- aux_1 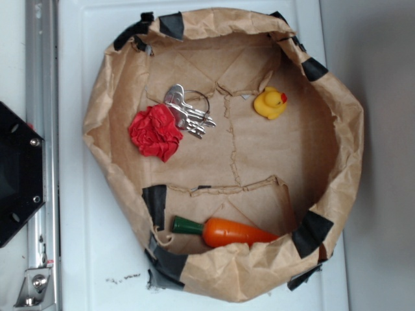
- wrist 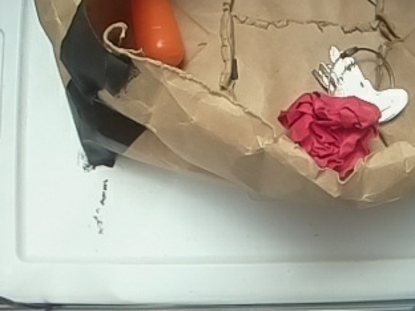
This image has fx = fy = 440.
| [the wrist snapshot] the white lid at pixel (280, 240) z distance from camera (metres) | 0.292 |
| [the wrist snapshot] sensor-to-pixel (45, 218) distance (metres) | 0.302 |
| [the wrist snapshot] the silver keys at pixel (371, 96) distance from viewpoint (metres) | 0.303 |
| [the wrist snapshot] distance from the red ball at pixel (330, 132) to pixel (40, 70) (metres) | 0.207 |
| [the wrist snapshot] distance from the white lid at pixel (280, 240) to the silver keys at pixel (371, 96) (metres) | 0.118 |
